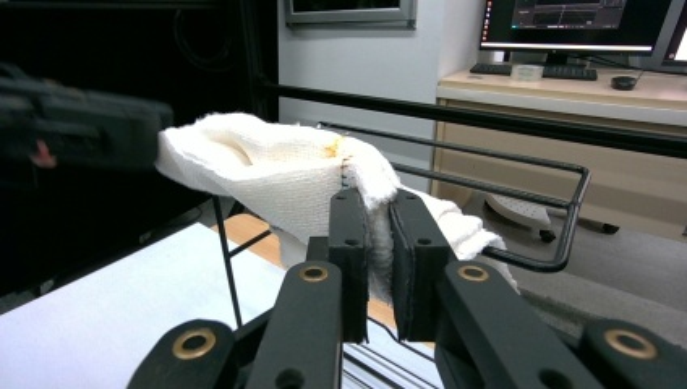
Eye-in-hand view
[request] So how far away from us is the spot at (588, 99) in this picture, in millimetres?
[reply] Roughly 1057 mm.
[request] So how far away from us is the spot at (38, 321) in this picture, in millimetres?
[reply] Roughly 447 mm.
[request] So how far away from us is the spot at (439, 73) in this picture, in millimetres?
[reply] Roughly 1300 mm.
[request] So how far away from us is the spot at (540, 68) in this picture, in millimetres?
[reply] Roughly 1225 mm.
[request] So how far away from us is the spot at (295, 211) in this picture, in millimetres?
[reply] Roughly 112 mm.
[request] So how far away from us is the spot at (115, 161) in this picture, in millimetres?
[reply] Roughly 148 mm.
